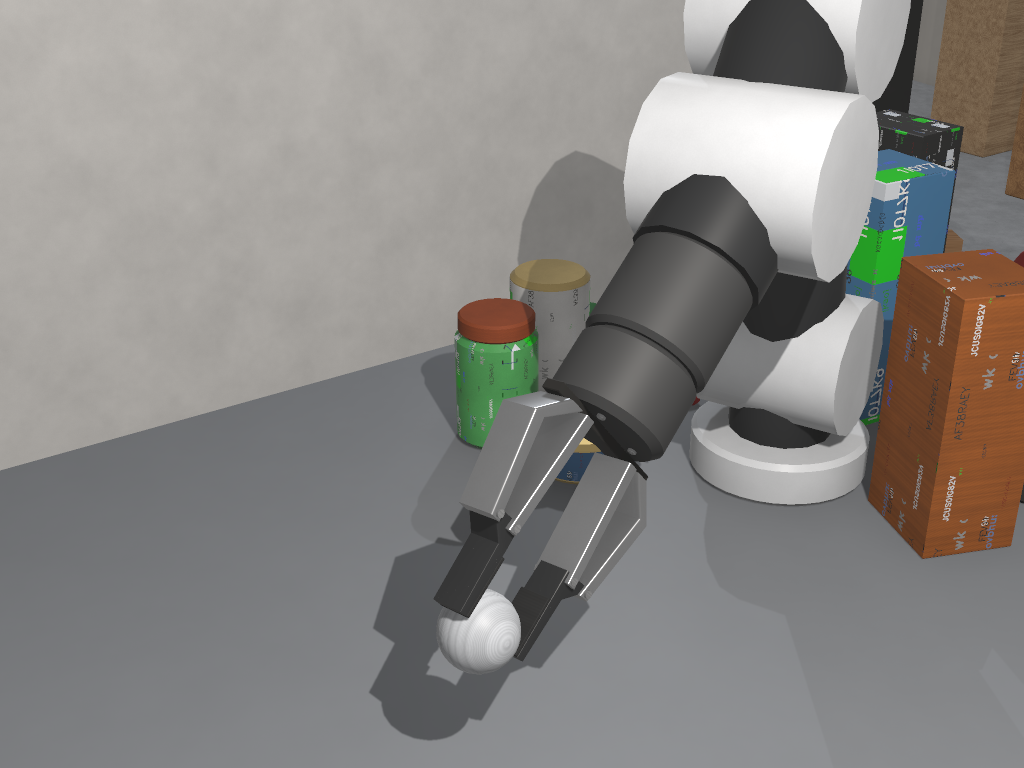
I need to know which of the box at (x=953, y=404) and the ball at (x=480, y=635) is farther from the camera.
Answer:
the box
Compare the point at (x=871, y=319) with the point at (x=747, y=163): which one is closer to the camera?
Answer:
the point at (x=747, y=163)
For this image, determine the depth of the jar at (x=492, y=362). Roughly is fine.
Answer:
38 inches
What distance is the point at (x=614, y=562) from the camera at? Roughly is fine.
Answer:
27 inches
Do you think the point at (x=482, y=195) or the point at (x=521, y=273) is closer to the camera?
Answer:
the point at (x=521, y=273)
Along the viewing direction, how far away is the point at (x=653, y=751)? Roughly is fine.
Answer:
27 inches
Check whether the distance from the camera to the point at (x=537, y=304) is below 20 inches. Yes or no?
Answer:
no
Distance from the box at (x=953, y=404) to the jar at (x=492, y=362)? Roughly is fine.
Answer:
13 inches
